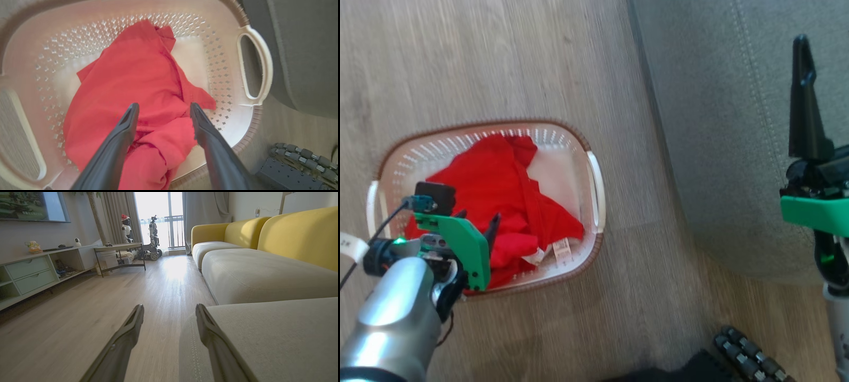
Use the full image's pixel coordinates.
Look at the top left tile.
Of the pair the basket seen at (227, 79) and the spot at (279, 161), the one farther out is the spot at (279, 161).
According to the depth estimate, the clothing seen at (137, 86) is 192 millimetres from the camera.
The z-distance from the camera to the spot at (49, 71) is 155 millimetres.
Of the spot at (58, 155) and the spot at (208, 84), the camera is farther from the spot at (208, 84).
